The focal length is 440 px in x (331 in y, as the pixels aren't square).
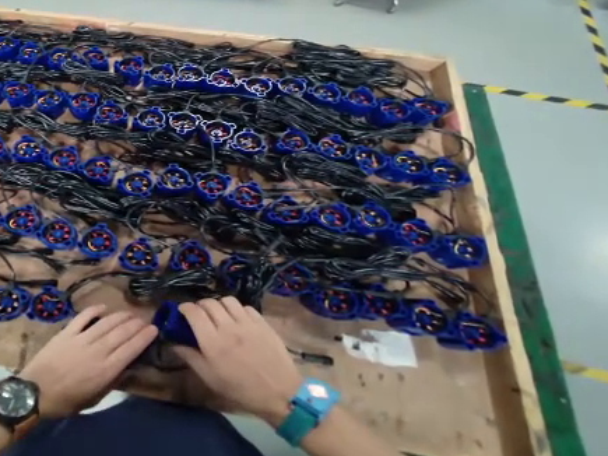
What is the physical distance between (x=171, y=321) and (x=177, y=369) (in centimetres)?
8.3

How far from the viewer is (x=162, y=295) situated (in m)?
0.563

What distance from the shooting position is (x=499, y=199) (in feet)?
2.887

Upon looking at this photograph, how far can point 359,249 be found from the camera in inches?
28.17

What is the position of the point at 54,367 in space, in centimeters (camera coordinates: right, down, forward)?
(-24.3, 19.3, 45.0)

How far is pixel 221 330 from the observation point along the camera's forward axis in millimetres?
497

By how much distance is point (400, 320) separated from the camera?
0.660 metres

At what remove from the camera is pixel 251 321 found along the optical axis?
0.522 metres

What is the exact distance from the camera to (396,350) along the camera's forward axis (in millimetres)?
685

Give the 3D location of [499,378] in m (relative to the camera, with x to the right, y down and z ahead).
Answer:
(0.186, 0.202, 0.699)

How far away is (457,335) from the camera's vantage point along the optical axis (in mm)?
673

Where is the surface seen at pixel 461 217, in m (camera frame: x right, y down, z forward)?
(0.194, -0.031, 0.758)

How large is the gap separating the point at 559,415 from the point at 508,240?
0.274m

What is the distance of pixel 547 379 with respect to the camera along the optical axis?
0.819 metres
